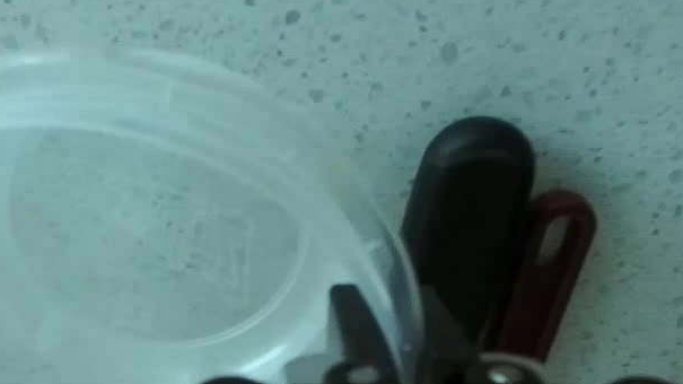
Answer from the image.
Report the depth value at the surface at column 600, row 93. The surface at column 600, row 93 sits about 8.8 inches away.
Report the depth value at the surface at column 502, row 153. The surface at column 502, row 153 sits about 8.3 inches away.
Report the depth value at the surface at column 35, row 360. The surface at column 35, row 360 sits about 9.6 inches away.
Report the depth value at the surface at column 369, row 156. The surface at column 369, row 156 sits about 8.8 inches away.
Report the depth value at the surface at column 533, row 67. The surface at column 533, row 67 sits about 8.6 inches away.
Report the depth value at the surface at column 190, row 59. The surface at column 190, row 59 sits about 8.1 inches away.
